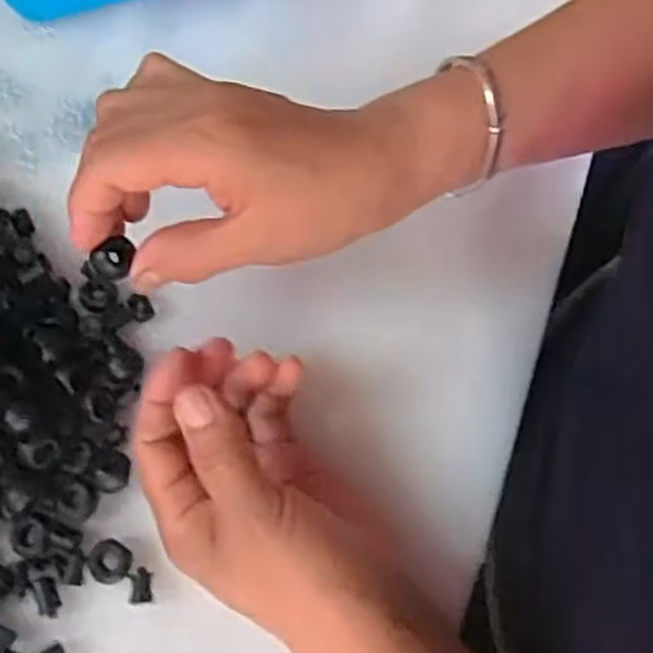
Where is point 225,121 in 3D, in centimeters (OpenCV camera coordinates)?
(-3.5, -7.3, 27.5)

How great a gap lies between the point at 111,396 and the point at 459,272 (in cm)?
17.5

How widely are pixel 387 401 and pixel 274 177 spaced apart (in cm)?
14.1

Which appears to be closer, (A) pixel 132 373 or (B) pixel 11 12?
(A) pixel 132 373

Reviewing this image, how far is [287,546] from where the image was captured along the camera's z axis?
29.3 centimetres

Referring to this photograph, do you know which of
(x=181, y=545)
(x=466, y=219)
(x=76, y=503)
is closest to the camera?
(x=181, y=545)

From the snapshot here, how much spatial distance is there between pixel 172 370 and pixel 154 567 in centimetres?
8.9

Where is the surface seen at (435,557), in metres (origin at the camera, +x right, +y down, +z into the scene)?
(0.048, 0.100, 0.356)

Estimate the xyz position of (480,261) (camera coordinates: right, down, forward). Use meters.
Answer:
(0.077, -0.033, 0.390)

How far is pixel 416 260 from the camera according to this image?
1.276ft

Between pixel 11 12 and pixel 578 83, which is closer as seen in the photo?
pixel 578 83

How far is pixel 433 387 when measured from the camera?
0.383 meters

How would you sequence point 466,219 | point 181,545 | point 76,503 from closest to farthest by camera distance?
point 181,545 → point 76,503 → point 466,219

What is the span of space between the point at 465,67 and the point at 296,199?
0.098 meters

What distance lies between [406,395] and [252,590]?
125 mm

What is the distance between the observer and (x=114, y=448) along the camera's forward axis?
14.10 inches

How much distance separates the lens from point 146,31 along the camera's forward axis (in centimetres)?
43.3

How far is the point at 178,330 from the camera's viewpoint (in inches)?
14.84

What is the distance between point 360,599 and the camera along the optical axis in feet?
0.985

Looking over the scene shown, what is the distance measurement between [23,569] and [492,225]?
26.3 centimetres

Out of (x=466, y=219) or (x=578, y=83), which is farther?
(x=466, y=219)

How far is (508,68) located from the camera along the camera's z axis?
1.069 feet

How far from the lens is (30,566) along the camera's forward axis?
0.345 meters
